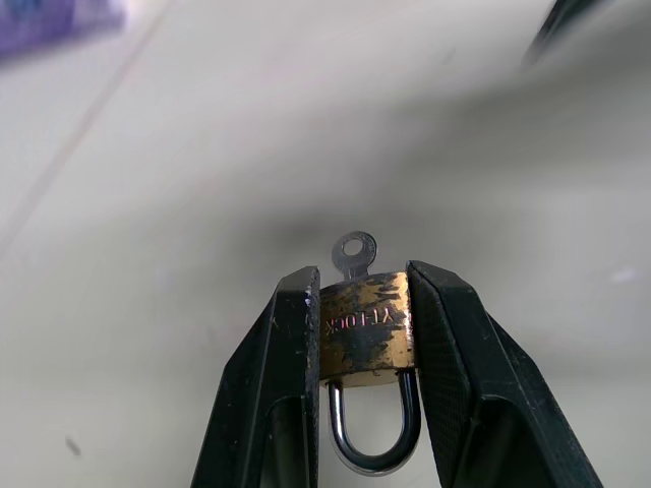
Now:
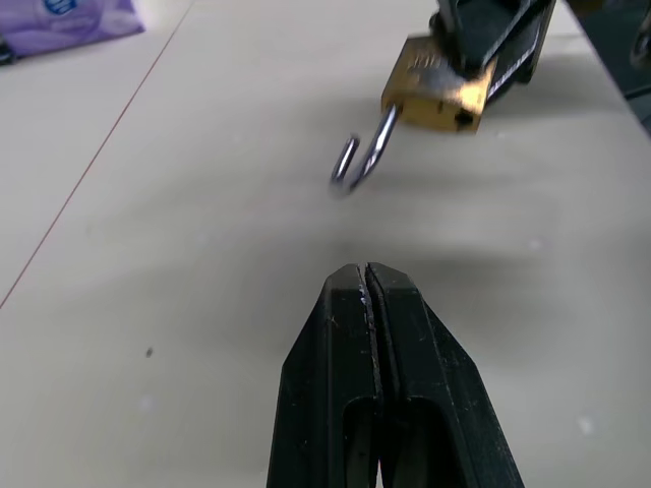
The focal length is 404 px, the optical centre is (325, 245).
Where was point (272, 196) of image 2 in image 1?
[256, 209]
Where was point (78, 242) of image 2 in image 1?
[15, 276]
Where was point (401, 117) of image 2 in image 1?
moved
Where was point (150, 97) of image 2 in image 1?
[125, 90]
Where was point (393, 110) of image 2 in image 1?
moved
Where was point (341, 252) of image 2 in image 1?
hidden
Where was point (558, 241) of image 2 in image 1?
out of view
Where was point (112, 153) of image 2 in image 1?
[73, 159]
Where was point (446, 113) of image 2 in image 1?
moved
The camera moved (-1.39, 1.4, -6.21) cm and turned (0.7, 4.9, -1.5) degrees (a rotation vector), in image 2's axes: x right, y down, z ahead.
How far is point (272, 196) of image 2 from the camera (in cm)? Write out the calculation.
Same point in image 1: (256, 209)
Lens distortion: small
With the camera's turn undone = (256, 209) rotated by (-0.7, -4.9, 1.5) degrees = (221, 211)
Disparity in x = 221 - 272 = -51 px
Pixels from centre = 221 - 325 = -104 px
Depth = (focal length * move right - pixels from centre * move ahead) / disparity = (404 * (-1.39) - (-104) * (-6.21)) / (-51) = (-561.56 - 645.84) / (-51) = -1207.4 / (-51) = 23.7 cm
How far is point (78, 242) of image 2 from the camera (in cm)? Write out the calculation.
Same point in image 1: (15, 276)
Lens distortion: too large to triangulate
Estimated depth ~ 22.9 cm
